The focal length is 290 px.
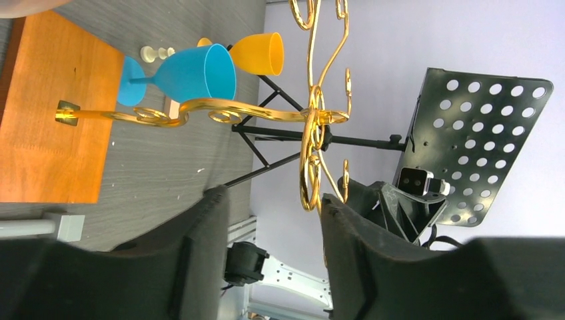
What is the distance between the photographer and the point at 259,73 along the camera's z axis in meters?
0.58

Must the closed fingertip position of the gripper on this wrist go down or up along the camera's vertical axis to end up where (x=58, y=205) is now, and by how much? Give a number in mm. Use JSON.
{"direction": "down", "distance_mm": 37}

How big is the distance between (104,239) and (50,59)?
0.825 ft

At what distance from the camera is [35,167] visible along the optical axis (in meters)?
0.31

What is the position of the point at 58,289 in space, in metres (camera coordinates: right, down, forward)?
(-0.030, 0.017, 0.038)

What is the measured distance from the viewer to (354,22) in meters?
0.88

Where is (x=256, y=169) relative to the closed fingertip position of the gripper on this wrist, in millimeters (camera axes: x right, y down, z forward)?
(-79, 8, 783)

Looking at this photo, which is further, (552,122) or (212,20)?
(552,122)

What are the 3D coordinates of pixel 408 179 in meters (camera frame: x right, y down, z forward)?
(0.193, 0.029, 0.440)

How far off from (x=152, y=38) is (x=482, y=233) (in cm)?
90.3

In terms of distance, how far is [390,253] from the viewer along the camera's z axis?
0.214ft

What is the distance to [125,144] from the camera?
1.464 ft

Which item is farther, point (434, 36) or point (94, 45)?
point (434, 36)

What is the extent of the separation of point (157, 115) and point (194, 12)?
1.265 ft

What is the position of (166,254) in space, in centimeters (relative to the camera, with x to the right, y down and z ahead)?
(-2.6, 2.1, 6.4)

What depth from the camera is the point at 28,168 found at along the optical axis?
30.5 centimetres

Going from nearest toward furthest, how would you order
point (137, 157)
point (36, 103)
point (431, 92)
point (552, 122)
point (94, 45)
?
point (36, 103), point (94, 45), point (137, 157), point (431, 92), point (552, 122)

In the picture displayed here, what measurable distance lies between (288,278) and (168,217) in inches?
11.30

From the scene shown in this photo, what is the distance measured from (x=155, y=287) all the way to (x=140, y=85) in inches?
18.54

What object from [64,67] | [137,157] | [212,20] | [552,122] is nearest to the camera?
[64,67]

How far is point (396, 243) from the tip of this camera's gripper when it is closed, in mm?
80

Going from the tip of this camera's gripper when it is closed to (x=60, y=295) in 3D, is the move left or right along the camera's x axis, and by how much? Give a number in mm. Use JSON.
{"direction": "left", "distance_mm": 26}

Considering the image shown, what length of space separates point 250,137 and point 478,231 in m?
0.69

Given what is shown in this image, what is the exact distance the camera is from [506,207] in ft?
2.46

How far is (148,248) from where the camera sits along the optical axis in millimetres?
69

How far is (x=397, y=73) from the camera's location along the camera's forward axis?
837mm

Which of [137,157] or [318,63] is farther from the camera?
[318,63]
